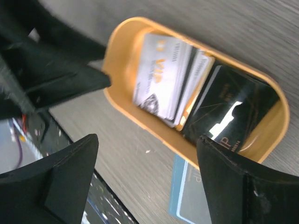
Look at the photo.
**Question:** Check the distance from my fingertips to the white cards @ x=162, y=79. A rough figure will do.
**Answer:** 4 inches

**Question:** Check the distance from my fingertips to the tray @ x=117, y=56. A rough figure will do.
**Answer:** 5 inches

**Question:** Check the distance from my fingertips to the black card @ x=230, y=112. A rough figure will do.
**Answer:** 4 inches

